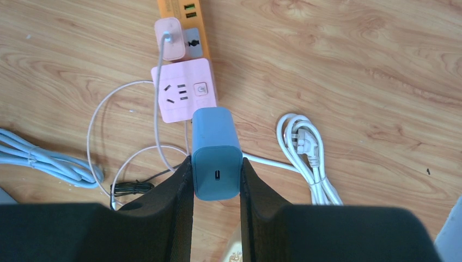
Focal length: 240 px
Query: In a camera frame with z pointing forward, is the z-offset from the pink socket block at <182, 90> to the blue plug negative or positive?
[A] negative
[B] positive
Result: [A]
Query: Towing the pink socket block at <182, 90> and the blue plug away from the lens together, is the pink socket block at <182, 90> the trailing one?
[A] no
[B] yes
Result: [A]
